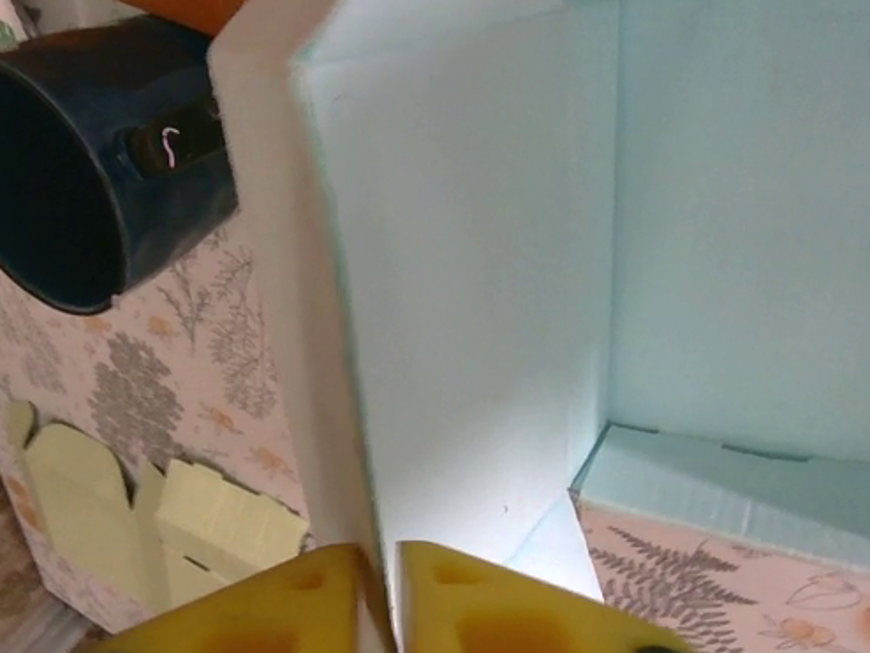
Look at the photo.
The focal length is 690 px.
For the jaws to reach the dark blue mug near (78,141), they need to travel eight centimetres left, three centimetres up and thirteen centimetres forward.
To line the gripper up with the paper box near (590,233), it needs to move six centimetres right.
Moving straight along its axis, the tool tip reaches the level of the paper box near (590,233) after eleven centimetres.
